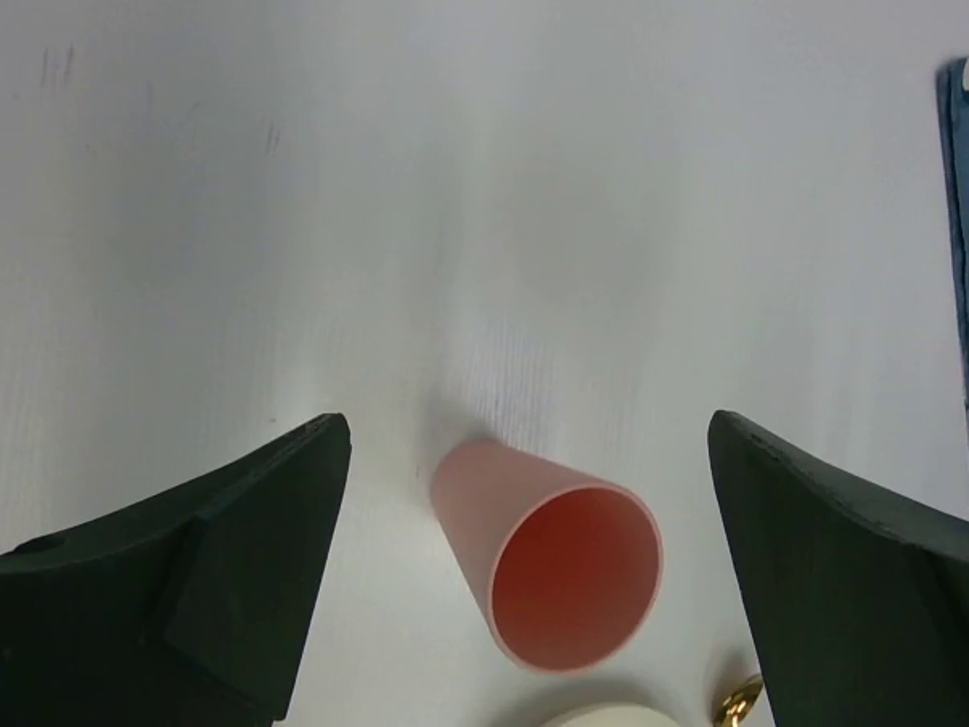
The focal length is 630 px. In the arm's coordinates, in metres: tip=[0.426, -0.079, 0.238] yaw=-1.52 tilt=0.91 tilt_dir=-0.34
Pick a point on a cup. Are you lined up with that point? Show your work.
Cup: at (555, 546)
Going straight down, the gripper lands at: (360, 358)
Gap right in the picture ~ 0.097 m
Gap up in the picture ~ -0.106 m
Picture right, in the arm's axes = (cos(yaw), sin(yaw)) = (cos(-1.52), sin(-1.52)) = (0.051, -0.999)
Picture up, in the arm's axes = (-sin(yaw), cos(yaw)) = (0.999, 0.051)
Move = gap right * picture right + gap up * picture up = 0.097 * (0.051, -0.999) + (-0.106) * (0.999, 0.051) = (-0.101, -0.102) m
New position = tip + move = (0.426, -0.079) + (-0.101, -0.102) = (0.325, -0.181) m
Distance to move = sqrt((-0.101)**2 + (-0.102)**2) = 0.144 m
Lined up (within 0.02 m)? 0.144 >= 0.02, so no
